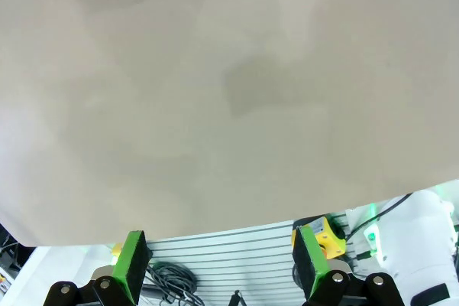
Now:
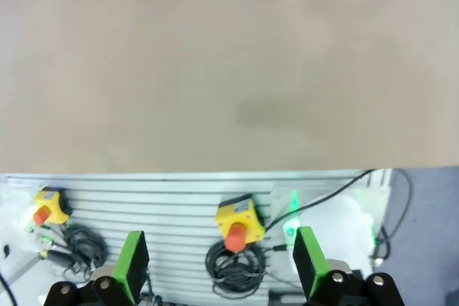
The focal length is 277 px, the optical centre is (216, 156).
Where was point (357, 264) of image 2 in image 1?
[441, 274]
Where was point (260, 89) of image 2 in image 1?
[303, 136]
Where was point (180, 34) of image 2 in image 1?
[191, 98]
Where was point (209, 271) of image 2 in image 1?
[296, 282]
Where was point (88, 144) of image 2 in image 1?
[143, 217]
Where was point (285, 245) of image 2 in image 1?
[369, 252]
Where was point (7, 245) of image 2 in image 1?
hidden
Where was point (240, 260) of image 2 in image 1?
hidden
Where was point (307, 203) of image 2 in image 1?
[385, 208]
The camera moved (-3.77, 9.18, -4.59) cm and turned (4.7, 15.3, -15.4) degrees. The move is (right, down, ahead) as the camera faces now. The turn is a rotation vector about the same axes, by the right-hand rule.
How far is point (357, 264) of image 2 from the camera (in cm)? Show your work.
Match in image 1: (441, 274)
Lens distortion: too large to triangulate
Depth by eye ≈ 36.3 cm
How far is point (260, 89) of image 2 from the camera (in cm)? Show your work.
Match in image 1: (303, 136)
Lens distortion: small
Corrected for the turn = (303, 136) rotated by (-4.7, -15.3, 15.4) degrees = (226, 172)
Disparity in y = 172 - 89 = 83 px
Pixels from centre = 172 - 156 = 16 px
Depth = (focal length × move down - pixels from centre × move ahead) / disparity = (277 × 9.18 - 16 × (-4.59)) / 83 = (2542.86 - (-73.44)) / 83 = 2616.3 / 83 = 31.5 cm
